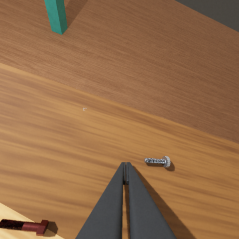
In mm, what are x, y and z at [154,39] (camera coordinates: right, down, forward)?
(583, -1341, 2018)

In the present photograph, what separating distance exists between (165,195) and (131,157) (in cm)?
5.1

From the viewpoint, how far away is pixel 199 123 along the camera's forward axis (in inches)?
57.30

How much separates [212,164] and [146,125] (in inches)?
3.84

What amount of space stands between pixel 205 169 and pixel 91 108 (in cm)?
15.7

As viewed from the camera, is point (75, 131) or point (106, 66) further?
point (106, 66)

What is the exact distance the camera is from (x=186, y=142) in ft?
0.506

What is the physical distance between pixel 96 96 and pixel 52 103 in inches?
1.94

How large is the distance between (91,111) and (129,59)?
171.9cm

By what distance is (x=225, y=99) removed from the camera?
1.793 meters

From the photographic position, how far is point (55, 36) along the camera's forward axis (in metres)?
1.506

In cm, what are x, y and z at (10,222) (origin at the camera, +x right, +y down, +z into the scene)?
(-7.5, 7.1, 8.6)

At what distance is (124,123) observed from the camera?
14.5 centimetres

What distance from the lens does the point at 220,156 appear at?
0.157 meters

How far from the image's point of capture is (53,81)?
14.7 cm

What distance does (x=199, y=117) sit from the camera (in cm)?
149.7

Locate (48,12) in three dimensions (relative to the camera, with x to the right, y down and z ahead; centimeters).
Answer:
(-77.0, -117.2, 135.3)

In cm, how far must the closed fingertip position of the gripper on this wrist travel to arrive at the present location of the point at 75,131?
6.2

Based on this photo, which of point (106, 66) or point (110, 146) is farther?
point (106, 66)

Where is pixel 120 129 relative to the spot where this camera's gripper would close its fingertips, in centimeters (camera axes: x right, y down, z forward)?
(-0.5, -3.3, 1.9)

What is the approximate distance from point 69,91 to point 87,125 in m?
0.049

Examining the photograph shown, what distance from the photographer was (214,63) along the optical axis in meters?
2.183
